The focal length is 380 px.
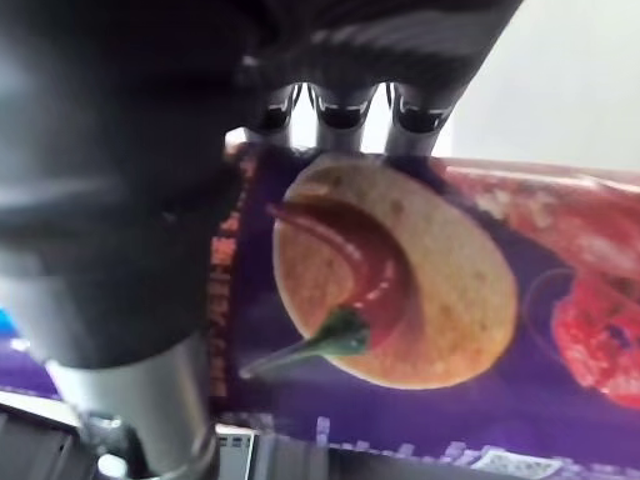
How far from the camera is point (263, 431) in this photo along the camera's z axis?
0.084 metres

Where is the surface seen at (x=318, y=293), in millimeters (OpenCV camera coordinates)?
(0, 12, 83)

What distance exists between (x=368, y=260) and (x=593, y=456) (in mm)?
63

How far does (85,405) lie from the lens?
5.9 centimetres

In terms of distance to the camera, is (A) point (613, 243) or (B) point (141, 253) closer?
(B) point (141, 253)

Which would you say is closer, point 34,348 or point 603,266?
point 34,348

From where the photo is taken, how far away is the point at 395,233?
0.090 m

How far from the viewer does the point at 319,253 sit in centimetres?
8.5

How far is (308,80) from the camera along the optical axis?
82 millimetres

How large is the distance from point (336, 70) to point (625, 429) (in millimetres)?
96

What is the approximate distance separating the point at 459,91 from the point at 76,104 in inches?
3.26

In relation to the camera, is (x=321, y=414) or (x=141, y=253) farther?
(x=321, y=414)

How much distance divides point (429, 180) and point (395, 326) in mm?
37

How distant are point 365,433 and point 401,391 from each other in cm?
1.2

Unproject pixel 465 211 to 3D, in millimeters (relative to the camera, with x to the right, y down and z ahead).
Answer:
(33, -6, 93)

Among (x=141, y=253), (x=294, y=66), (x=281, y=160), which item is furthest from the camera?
(x=281, y=160)

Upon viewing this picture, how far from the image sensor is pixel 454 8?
0.063m

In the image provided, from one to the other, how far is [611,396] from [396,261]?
5.2 cm

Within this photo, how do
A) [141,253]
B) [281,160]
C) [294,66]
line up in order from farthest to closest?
[281,160] > [294,66] > [141,253]

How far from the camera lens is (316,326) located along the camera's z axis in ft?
0.269

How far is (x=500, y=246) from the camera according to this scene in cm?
9.0

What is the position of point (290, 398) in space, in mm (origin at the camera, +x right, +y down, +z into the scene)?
(-6, 35, 81)

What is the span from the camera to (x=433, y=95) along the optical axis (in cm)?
9.5
